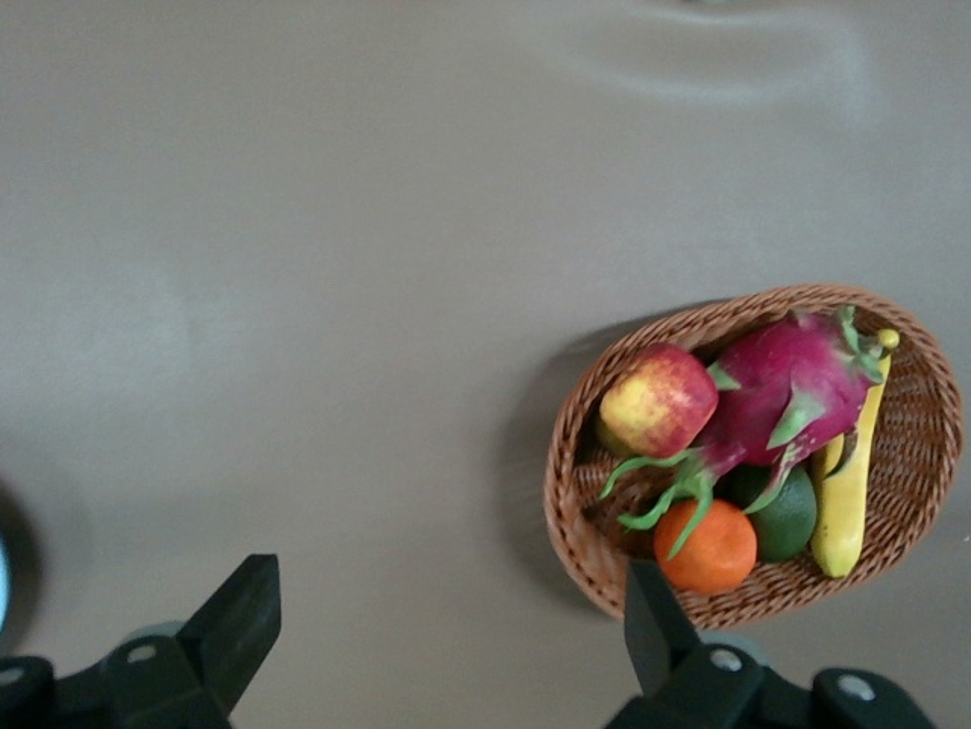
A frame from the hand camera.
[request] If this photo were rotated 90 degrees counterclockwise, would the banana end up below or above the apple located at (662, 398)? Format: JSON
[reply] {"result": "above"}
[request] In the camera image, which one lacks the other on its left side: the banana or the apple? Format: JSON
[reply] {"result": "the apple"}
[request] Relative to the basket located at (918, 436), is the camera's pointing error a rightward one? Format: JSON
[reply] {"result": "no"}
